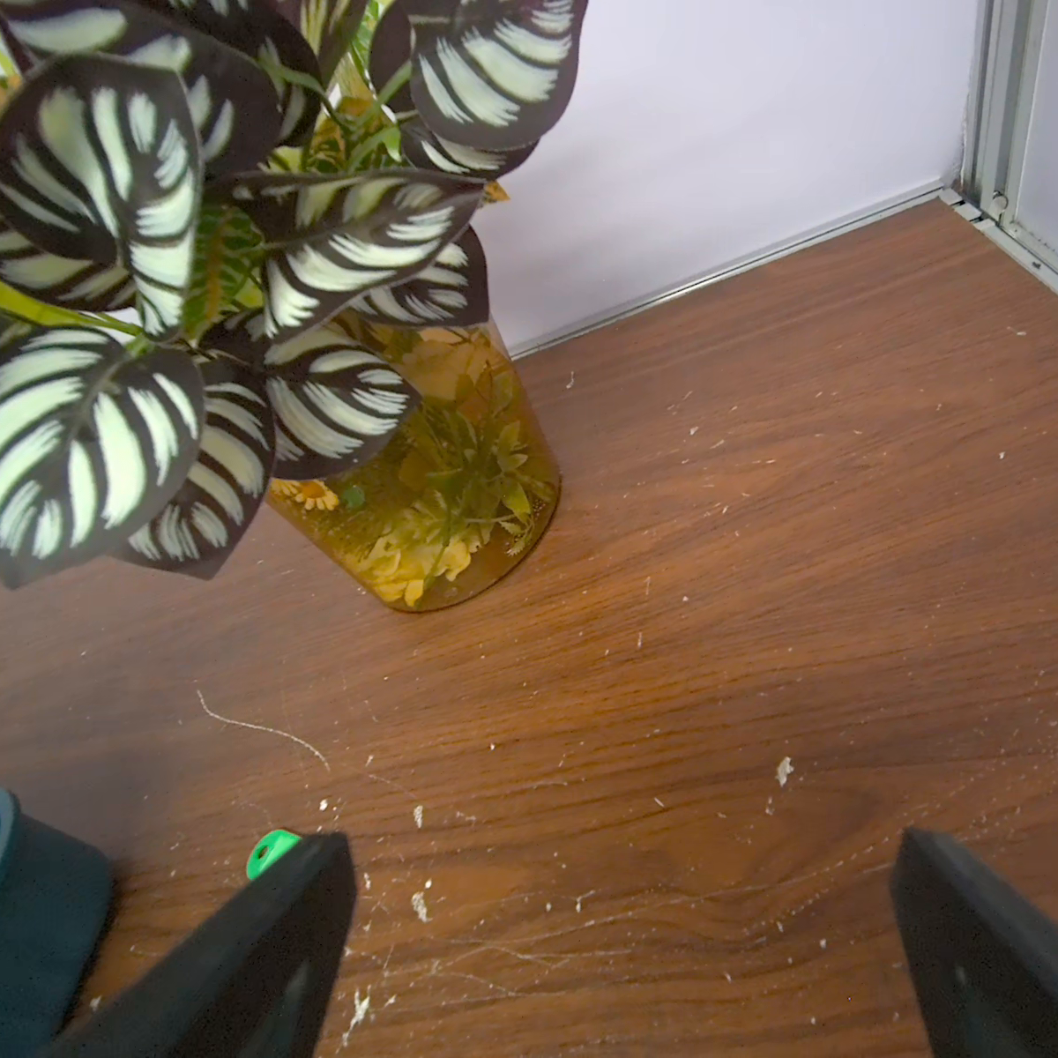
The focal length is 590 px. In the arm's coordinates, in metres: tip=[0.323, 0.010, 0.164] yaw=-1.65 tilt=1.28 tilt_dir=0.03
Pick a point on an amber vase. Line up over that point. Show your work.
Amber vase: pixel (440, 512)
Where the gripper would land: (760, 1030)
Gap right in the picture ~ -0.122 m
Gap up in the picture ~ 0.203 m
Picture right, in the arm's axes = (cos(yaw), sin(yaw)) = (cos(-1.65), sin(-1.65)) = (-0.079, -0.997)
Picture up, in the arm's axes = (-sin(yaw), cos(yaw)) = (0.997, -0.079)
Move = gap right * picture right + gap up * picture up = -0.122 * (-0.079, -0.997) + 0.203 * (0.997, -0.079) = (0.212, 0.106) m
Target = tip + move = (0.323, 0.010) + (0.212, 0.106) = (0.535, 0.116) m
Length of the move = sqrt(0.212**2 + 0.106**2) = 0.237 m
Lined up already (within 0.02 m)? 0.237 >= 0.02, so no
